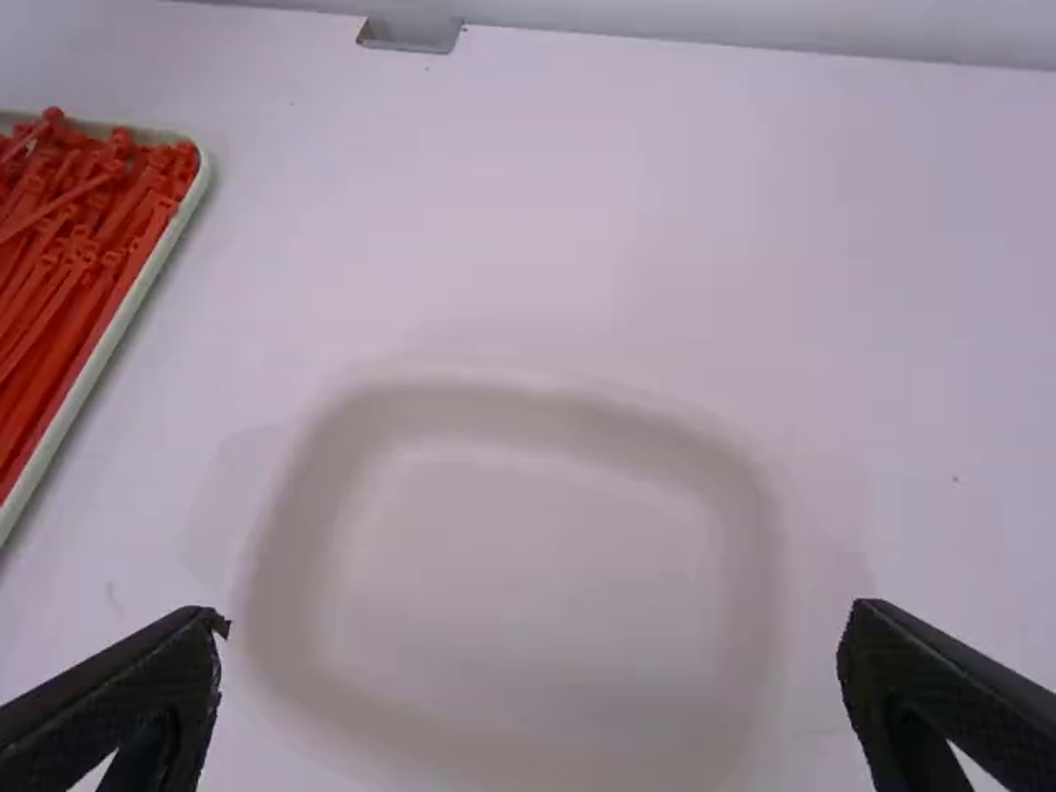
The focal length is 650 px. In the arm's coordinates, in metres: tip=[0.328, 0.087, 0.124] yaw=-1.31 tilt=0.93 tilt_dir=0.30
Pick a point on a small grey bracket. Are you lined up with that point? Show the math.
Small grey bracket: pixel (408, 32)
Where the gripper would land if lowered straight down: (562, 697)
Gap right in the image ≈ -0.090 m
Gap up in the image ≈ 0.407 m
Image right, in the arm's axes = (cos(yaw), sin(yaw)) = (cos(-1.31), sin(-1.31)) = (0.258, -0.966)
Image up, in the arm's axes = (-sin(yaw), cos(yaw)) = (0.966, 0.258)
Move = gap right · image right + gap up · image up = -0.090 · (0.258, -0.966) + 0.407 · (0.966, 0.258) = (0.370, 0.192) m
Target = tip + move = (0.328, 0.087) + (0.370, 0.192) = (0.698, 0.279) m
Length of the move = √(0.370² + 0.192²) = 0.417 m
Lined up (within 0.02 m)? 0.417 ≥ 0.02, so no
